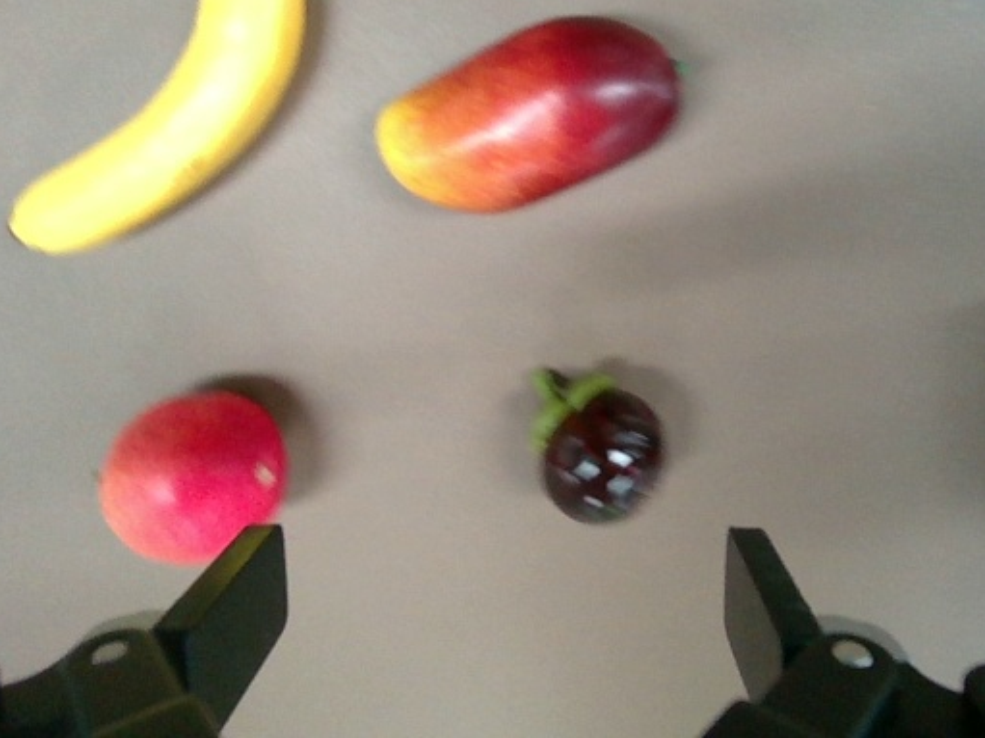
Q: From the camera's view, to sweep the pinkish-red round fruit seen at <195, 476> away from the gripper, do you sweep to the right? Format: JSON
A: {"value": "no"}
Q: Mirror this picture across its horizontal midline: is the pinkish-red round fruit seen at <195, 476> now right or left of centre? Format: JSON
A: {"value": "left"}
